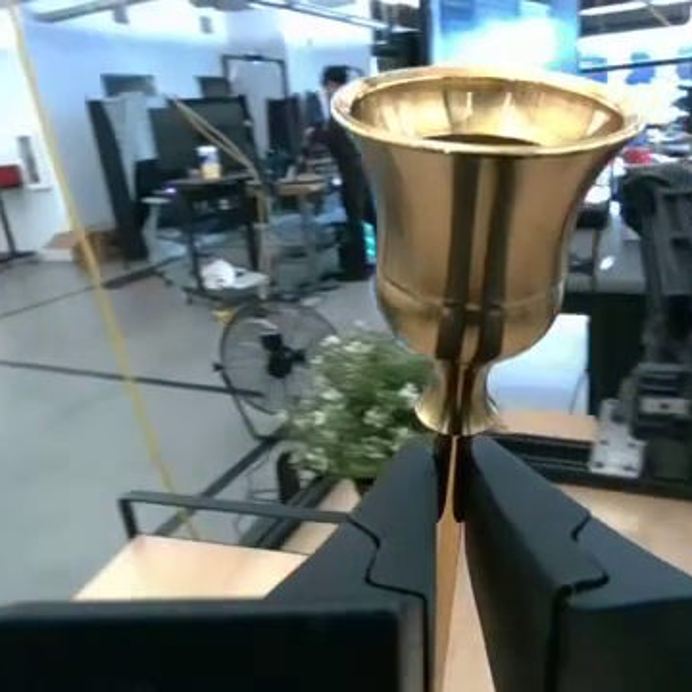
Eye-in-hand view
* **in-plane offset from the gripper axis to the cup at <477, 173>:** 0.1cm to the right, 5.0cm up
